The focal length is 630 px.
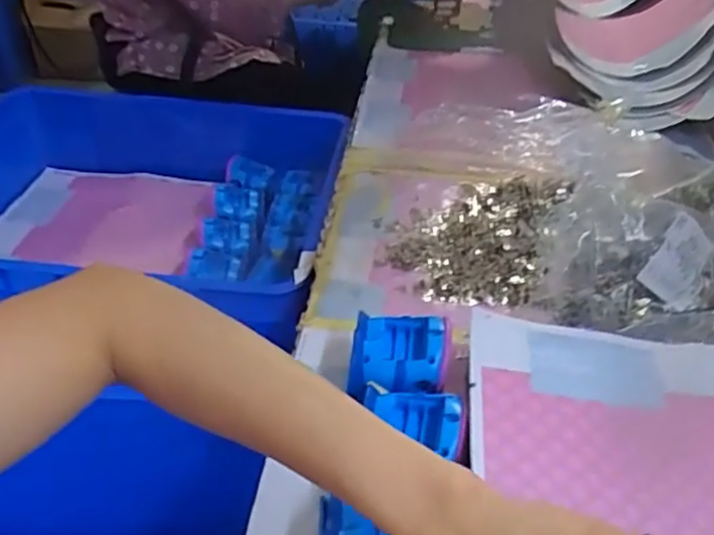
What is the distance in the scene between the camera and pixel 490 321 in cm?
51.9

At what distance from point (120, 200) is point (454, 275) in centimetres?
76.2

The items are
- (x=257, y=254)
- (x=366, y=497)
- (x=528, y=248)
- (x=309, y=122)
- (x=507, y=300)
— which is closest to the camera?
(x=366, y=497)

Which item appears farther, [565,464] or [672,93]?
[672,93]

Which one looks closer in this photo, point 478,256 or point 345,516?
point 345,516

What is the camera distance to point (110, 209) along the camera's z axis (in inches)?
48.31

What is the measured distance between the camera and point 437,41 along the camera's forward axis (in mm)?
1264

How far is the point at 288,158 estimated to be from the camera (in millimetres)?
1177

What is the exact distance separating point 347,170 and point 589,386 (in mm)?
523

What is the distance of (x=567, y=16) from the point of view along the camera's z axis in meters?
1.391

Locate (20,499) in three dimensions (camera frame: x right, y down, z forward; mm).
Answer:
(-474, 332, 890)

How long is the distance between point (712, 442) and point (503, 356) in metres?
0.164

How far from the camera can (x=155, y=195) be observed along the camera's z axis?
4.024ft

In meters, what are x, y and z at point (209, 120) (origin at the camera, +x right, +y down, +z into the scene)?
(-0.253, -0.248, 1.170)

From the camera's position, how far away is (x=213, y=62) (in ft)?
3.950

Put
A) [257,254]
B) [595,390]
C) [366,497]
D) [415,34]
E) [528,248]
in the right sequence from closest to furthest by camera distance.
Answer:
1. [366,497]
2. [595,390]
3. [528,248]
4. [257,254]
5. [415,34]

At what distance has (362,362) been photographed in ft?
1.728

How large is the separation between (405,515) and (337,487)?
4.0cm

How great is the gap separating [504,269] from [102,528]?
2.251 feet

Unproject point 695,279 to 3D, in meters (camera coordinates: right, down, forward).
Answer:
(0.344, 0.013, 0.620)

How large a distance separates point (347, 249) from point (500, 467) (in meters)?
0.379

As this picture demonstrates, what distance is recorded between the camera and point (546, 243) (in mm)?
749

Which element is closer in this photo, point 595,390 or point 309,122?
point 595,390
